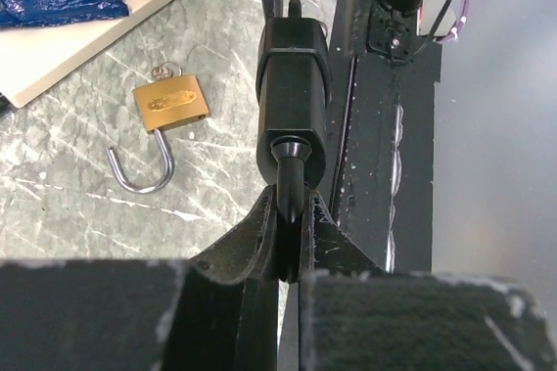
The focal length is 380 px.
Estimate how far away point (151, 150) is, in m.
0.397
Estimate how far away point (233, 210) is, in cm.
39.9
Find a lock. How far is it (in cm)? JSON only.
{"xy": [170, 103], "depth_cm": 40.2}
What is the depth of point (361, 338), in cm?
3.1
